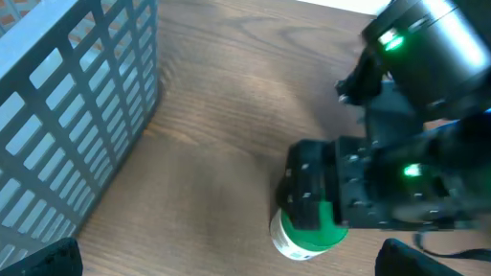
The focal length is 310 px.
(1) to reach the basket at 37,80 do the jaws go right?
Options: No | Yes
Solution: No
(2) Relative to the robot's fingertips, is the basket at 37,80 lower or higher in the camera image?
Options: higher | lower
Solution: higher
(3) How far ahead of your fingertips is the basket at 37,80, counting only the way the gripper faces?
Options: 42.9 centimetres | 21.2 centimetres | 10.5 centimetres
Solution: 10.5 centimetres
